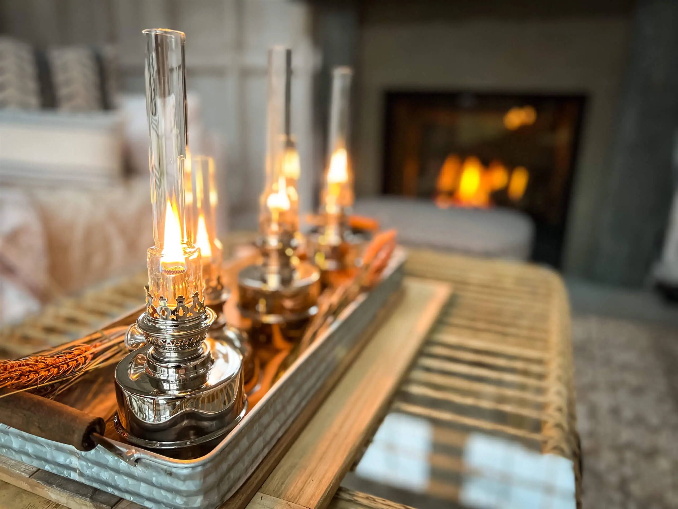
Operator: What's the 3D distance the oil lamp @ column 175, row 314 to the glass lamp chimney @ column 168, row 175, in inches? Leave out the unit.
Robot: 4.7
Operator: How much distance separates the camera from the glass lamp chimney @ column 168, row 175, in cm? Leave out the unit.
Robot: 56.1
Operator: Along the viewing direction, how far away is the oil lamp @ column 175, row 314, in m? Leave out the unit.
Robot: 0.573
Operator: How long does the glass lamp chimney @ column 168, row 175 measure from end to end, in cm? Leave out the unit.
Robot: 23.7
